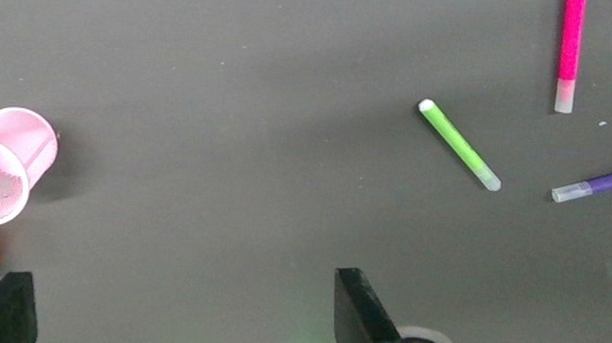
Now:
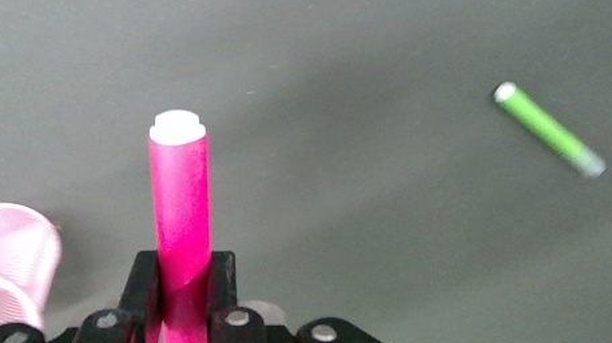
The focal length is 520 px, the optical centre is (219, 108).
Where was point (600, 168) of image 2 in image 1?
[497, 185]
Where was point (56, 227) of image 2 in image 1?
[57, 135]
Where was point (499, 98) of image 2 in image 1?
[421, 108]
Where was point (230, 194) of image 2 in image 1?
[194, 139]
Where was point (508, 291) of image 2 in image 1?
[408, 273]
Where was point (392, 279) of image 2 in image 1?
[312, 239]
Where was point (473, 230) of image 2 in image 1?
[385, 214]
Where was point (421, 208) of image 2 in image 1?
[344, 186]
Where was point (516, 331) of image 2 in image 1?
[410, 309]
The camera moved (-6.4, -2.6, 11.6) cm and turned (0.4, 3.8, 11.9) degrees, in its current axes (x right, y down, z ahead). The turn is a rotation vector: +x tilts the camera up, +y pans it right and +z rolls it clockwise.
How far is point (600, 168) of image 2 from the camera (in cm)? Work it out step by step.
Match in image 1: (497, 185)
Lens distortion: small
Corrected for the turn = (497, 185) rotated by (-0.4, -3.8, -11.9) degrees = (464, 132)
Parallax in x = 464 - 600 = -136 px
Pixels from centre = 464 - 219 = 245 px
Depth = (focal length * move right - pixels from centre * move ahead) / parallax = (520 * (-6.4) - 245 * 11.6) / (-136) = (-3328 - 2842) / (-136) = -6170 / (-136) = 45.4 cm
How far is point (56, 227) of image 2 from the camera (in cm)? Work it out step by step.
Match in image 1: (57, 135)
Lens distortion: small
Corrected for the turn = (57, 135) rotated by (-0.4, -3.8, -11.9) degrees = (28, 177)
Parallax in y = 177 - 227 = -50 px
Pixels from centre = 177 - 108 = 69 px
Depth = (focal length * move down - pixels from centre * move ahead) / parallax = (520 * (-2.6) - 69 * 11.6) / (-50) = (-1352 - 800.4) / (-50) = -2152.4 / (-50) = 43.0 cm
